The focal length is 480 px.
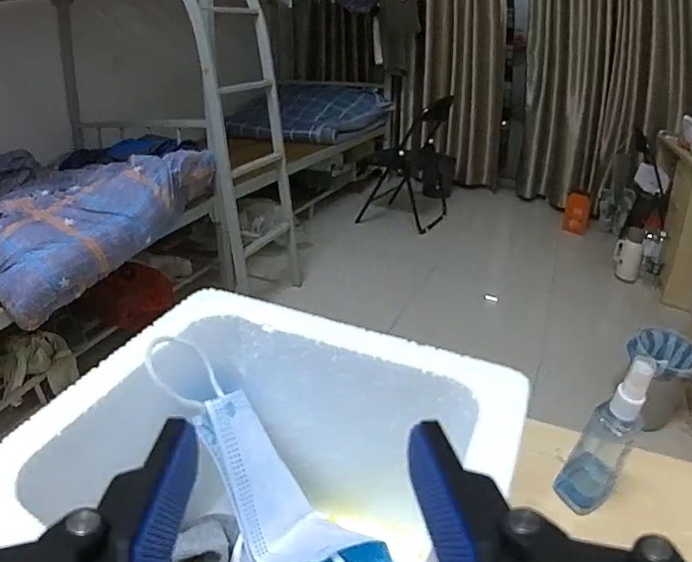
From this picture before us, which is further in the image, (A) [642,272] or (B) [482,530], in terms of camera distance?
(A) [642,272]

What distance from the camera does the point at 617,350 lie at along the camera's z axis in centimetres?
171.2

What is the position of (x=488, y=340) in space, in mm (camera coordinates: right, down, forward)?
(549, 222, 1773)

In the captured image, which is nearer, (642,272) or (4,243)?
(4,243)

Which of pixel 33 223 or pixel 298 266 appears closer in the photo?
pixel 33 223

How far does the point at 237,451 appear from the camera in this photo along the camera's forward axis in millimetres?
228

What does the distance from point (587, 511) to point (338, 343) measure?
245 millimetres

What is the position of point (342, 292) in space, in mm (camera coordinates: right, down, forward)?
(-15, 50, 2056)

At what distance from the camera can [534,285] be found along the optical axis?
2.155m

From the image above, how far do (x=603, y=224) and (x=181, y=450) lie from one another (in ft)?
10.796

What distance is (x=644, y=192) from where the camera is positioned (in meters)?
2.314

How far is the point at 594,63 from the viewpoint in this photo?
262.1 cm

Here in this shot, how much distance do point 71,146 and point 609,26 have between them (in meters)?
3.310

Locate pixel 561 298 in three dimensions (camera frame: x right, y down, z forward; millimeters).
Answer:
(1005, 69, 2066)

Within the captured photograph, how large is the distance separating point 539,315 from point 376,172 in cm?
179.9

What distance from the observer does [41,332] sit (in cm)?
134.4

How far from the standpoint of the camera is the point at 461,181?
343.3cm

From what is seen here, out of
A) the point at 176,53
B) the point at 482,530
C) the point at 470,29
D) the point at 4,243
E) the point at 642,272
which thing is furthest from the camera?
the point at 470,29

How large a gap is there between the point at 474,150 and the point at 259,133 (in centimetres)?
153.9

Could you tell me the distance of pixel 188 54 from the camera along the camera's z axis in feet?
8.635

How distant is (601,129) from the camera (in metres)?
2.799

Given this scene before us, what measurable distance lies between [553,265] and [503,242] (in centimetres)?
33.9

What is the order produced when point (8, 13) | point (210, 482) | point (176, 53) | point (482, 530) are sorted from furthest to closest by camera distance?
point (176, 53) → point (8, 13) → point (210, 482) → point (482, 530)
